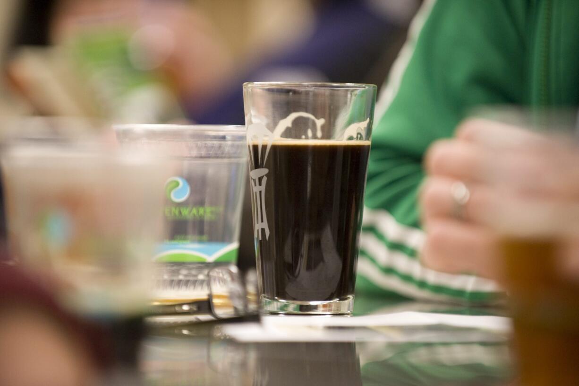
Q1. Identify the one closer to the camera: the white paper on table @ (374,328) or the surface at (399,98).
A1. The white paper on table @ (374,328)

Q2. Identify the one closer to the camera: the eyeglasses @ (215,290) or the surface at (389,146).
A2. The eyeglasses @ (215,290)

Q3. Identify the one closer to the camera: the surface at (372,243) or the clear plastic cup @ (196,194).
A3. The clear plastic cup @ (196,194)

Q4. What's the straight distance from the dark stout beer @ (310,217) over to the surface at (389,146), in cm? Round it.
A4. Roughly 40 cm

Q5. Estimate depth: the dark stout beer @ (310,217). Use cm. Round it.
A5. Roughly 71 cm

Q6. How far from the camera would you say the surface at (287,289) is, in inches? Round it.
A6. Roughly 28 in

